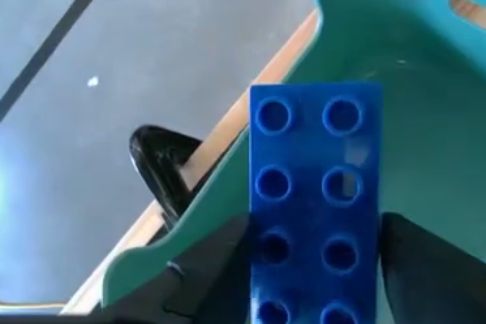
What move in the plane normal to the approach direction makes the tool tip face the blue block at pixel <315, 120> head-on? Answer: Left: 0.2 centimetres, then up: 3.0 centimetres
